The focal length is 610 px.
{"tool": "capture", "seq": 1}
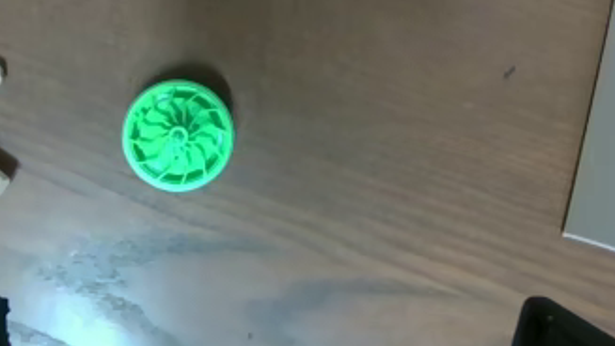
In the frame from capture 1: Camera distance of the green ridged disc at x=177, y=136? about 0.280 metres
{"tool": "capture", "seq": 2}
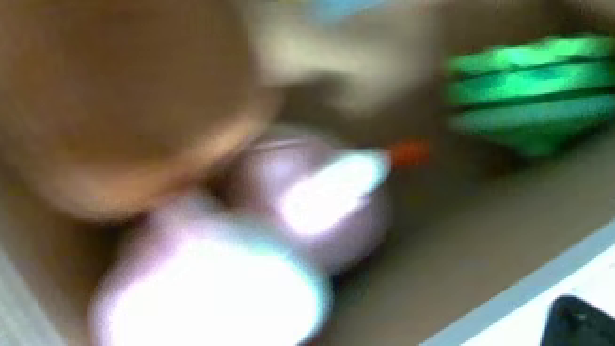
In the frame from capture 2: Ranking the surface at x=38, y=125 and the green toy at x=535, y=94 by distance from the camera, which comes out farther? the green toy at x=535, y=94
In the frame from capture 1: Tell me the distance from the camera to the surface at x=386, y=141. about 0.327 metres
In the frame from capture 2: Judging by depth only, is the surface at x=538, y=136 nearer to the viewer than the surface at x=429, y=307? no
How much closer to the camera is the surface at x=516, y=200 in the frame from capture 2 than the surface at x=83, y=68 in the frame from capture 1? 0.078 metres
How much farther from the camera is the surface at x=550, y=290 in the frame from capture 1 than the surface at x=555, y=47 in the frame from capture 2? 0.138 metres
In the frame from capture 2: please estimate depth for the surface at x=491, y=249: about 0.187 metres
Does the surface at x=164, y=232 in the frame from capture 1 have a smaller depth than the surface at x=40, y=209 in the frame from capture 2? no
